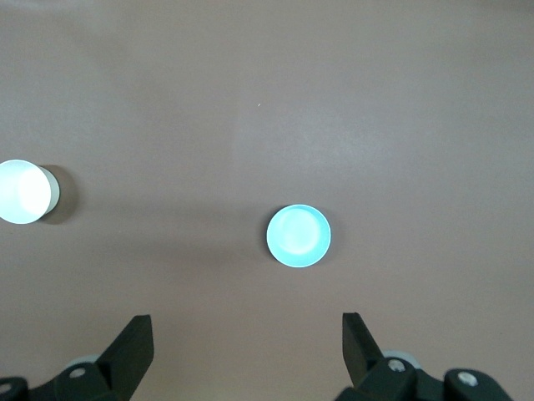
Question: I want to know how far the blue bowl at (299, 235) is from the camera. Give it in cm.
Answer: Roughly 63.2 cm.

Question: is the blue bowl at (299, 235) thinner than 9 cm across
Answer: No.

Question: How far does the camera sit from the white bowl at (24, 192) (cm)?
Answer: Roughly 61.7 cm.

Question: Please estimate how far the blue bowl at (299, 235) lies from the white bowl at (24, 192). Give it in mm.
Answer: Roughly 539 mm.

